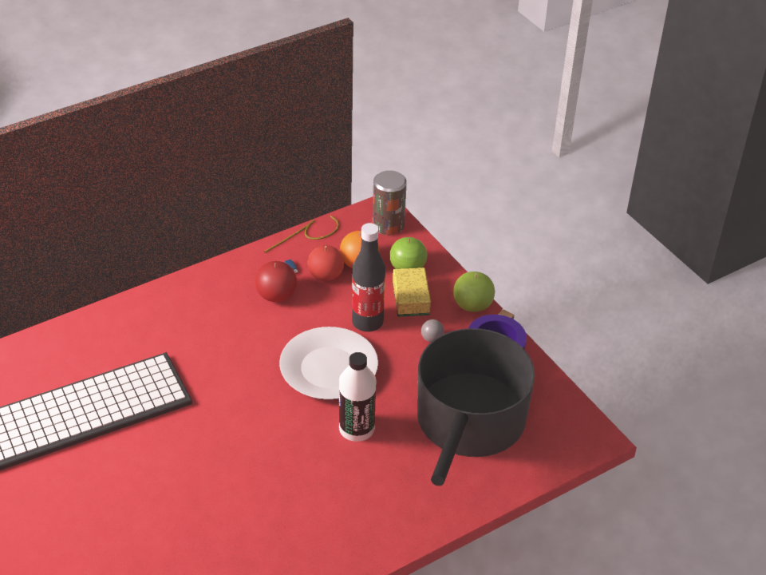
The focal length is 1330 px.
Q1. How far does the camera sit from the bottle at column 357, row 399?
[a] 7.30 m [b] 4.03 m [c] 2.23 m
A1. c

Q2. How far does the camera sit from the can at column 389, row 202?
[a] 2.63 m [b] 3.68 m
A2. a

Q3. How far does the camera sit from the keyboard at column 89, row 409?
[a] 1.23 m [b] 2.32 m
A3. b

